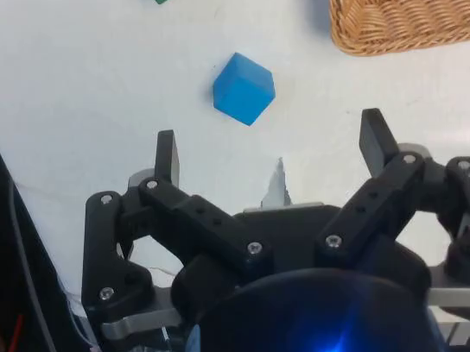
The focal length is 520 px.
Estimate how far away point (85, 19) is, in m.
0.563
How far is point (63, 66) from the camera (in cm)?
60.4
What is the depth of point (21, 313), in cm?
121.7
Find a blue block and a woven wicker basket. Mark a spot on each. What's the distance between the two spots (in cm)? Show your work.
Blue block: at (243, 87), depth ≈ 55.4 cm
Woven wicker basket: at (394, 20), depth ≈ 52.0 cm
Difference in the image plane ≈ 15.6 cm
Depth difference = 55.4 - 52.0 = 3.4 cm
Distance = √(difference in the image plane² + depth difference²) = √(15.6² + 3.4²) = 16.0 cm
